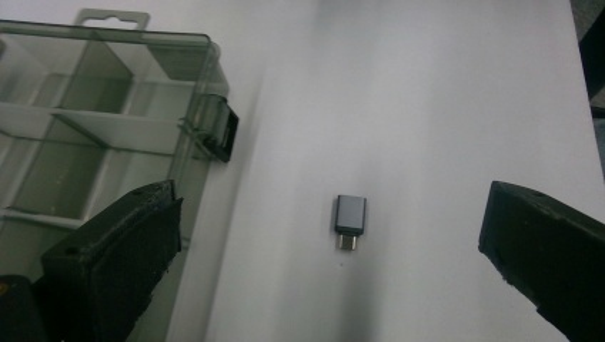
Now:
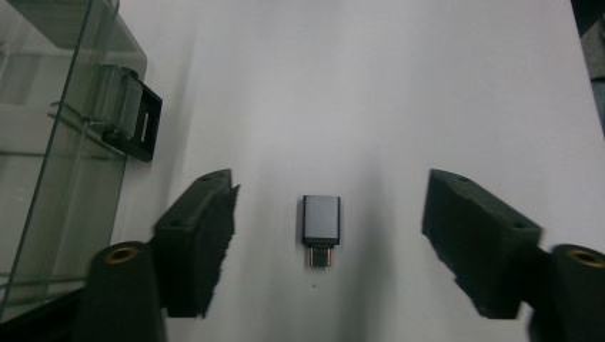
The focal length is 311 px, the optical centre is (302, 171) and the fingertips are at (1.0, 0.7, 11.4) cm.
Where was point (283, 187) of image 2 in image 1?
[322, 187]
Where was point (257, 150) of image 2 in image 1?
[304, 158]
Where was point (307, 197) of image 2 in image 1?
[341, 196]
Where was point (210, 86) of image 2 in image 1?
[273, 109]
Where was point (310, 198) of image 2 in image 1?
[343, 198]
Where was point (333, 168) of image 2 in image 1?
[362, 176]
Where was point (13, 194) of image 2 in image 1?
[135, 181]
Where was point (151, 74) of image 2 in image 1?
[232, 99]
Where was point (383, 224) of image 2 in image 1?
[399, 221]
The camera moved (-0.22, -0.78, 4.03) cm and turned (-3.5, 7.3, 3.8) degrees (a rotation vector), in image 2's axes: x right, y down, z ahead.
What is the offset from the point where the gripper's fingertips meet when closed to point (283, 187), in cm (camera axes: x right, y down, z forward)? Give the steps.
In image 1: (322, 187)
Lens distortion: small
Corrected for the turn = (322, 187) rotated by (3.5, -7.3, -3.8) degrees = (283, 168)
Disparity in y = 168 - 187 = -19 px
Pixels from centre = 168 - 171 = -3 px
Depth = (focal length * move down - pixels from centre * move ahead) / disparity = (311 * (-0.78) - (-3) * 4.03) / (-19) = (-242.58 - (-12.09)) / (-19) = -230.49 / (-19) = 12.1 cm
Right of the camera = (x - centre x) * depth / focal length = (283 - 302) * 12.1 / 311 = -0.7 cm
Down from the camera = (y - centre y) * depth / focal length = (187 - 171) * 12.1 / 311 = 0.6 cm
From the fingertips = (right, down, depth) - fingertips = (-0.7, 0.6, 12.1) - (1.0, 0.7, 11.4) = (-1.7, -0.1, 0.7) cm
Would closing now pinch that exact spot? maybe
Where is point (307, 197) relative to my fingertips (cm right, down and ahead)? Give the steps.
In image 1: (341, 196)
Lens distortion: small
Corrected for the turn = (341, 196) rotated by (3.5, -7.3, -3.8) degrees = (302, 176)
Disparity in y = 176 - 197 = -21 px
Pixels from centre = 176 - 171 = 5 px
Depth = (focal length * move down - pixels from centre * move ahead) / disparity = (311 * (-0.78) - 5 * 4.03) / (-21) = (-242.58 - 20.15) / (-21) = -262.73 / (-21) = 12.5 cm
Right of the camera = (x - centre x) * depth / focal length = (307 - 302) * 12.5 / 311 = 0.2 cm
Down from the camera = (y - centre y) * depth / focal length = (197 - 171) * 12.5 / 311 = 1.0 cm
From the fingertips = (right, down, depth) - fingertips = (0.2, 1.0, 12.5) - (1.0, 0.7, 11.4) = (-0.8, 0.3, 1.1) cm
Would closing now pinch that exact spot? maybe
